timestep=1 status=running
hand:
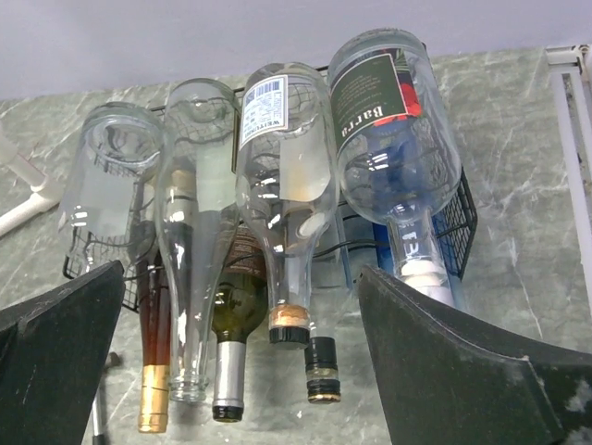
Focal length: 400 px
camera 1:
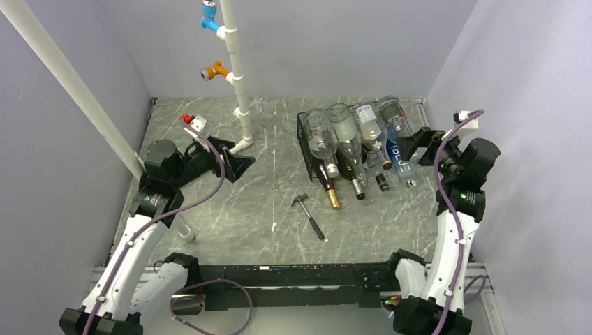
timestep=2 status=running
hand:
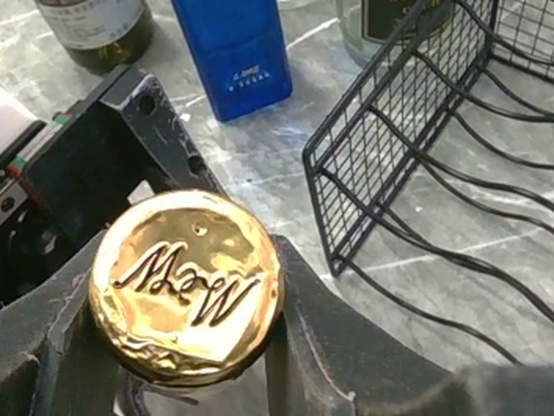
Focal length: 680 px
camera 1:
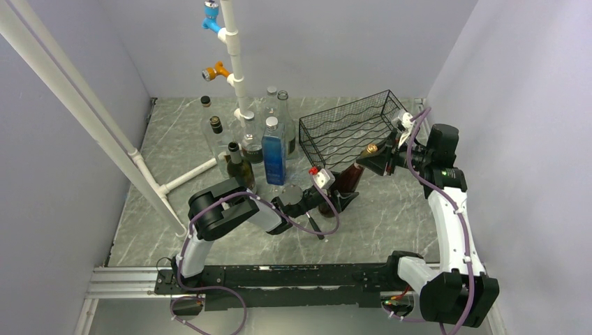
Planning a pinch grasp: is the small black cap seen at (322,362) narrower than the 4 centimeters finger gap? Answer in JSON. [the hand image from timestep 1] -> {"answer": true}
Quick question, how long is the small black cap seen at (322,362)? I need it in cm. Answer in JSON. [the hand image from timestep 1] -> {"answer_cm": 6}
